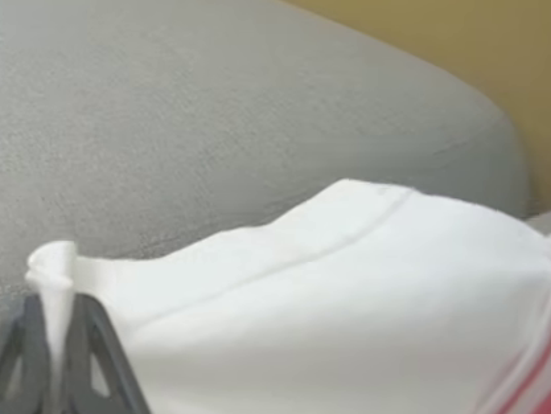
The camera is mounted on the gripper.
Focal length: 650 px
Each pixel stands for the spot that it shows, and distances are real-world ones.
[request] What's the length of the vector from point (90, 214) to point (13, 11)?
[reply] 15.5 inches
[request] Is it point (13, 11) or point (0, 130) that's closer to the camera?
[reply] Point (0, 130)
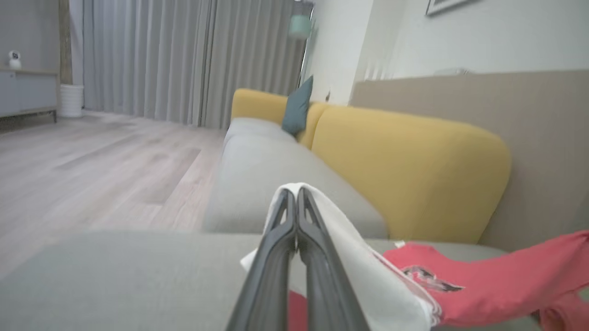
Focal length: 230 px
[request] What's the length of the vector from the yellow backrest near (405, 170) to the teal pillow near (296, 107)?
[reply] 52.4 inches
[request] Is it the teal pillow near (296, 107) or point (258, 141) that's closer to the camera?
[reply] Point (258, 141)
